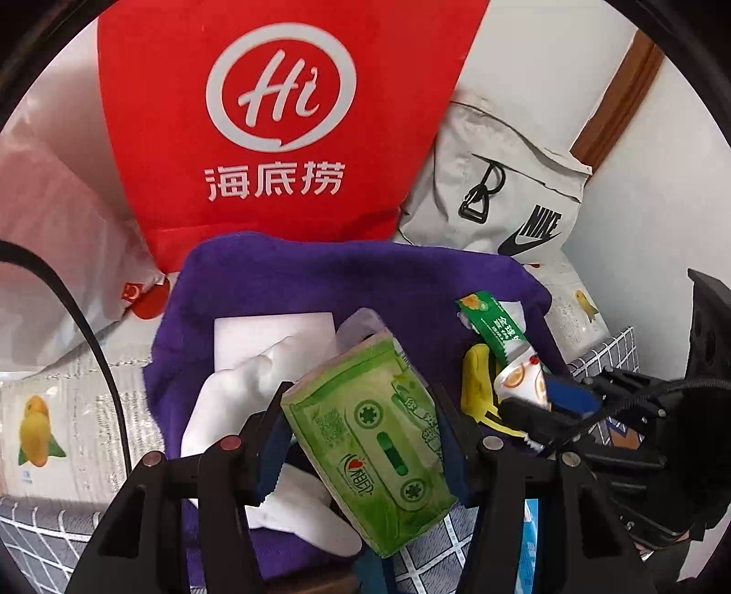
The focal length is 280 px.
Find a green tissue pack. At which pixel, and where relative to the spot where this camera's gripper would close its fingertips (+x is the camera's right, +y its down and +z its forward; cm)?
[372, 439], offset (0.4, 0.6, -4.2)

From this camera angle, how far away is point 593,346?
0.32 meters

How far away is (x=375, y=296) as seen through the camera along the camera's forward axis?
246 millimetres

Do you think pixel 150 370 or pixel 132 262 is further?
pixel 132 262

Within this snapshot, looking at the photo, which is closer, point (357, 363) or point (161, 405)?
point (357, 363)

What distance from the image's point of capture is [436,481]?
9.0cm

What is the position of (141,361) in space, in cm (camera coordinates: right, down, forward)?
(-17.3, 3.5, 17.0)

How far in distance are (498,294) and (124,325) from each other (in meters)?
0.36

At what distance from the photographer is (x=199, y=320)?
6.62 inches

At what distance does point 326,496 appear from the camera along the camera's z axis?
0.13 m

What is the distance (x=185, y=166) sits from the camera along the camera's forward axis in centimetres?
13.5

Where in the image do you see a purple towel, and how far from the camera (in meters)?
(320, 274), 0.227 meters

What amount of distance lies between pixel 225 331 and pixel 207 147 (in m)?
0.12

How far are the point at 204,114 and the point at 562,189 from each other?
1.309 feet

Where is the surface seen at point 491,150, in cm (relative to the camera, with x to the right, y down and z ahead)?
(12.5, -16.0, 21.2)

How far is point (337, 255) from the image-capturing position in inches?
8.88

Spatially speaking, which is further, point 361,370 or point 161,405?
point 161,405

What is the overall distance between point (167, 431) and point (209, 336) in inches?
2.77

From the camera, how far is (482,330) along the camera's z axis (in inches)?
9.07
